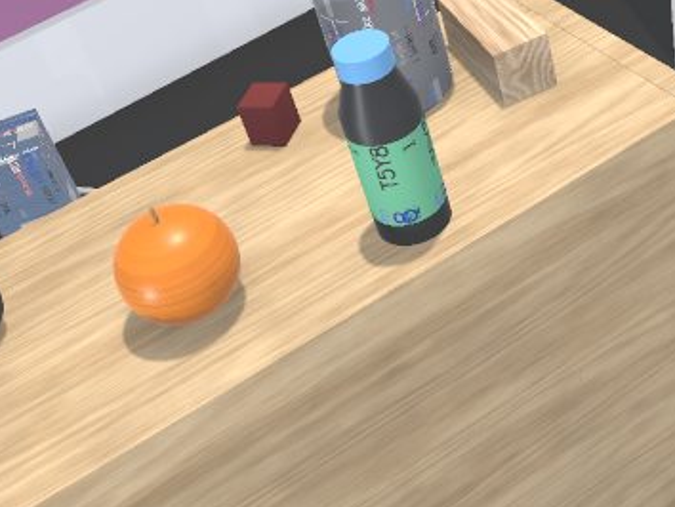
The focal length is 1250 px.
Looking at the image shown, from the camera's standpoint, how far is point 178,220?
0.66m

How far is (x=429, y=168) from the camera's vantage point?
66.1 cm

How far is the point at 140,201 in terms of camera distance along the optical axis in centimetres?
78.4

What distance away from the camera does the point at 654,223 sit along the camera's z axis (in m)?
0.74

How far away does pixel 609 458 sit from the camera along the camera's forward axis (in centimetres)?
83.3

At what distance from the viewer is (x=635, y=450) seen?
84.4 cm

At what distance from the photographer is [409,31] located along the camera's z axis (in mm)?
728

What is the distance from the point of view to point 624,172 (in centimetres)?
70.3
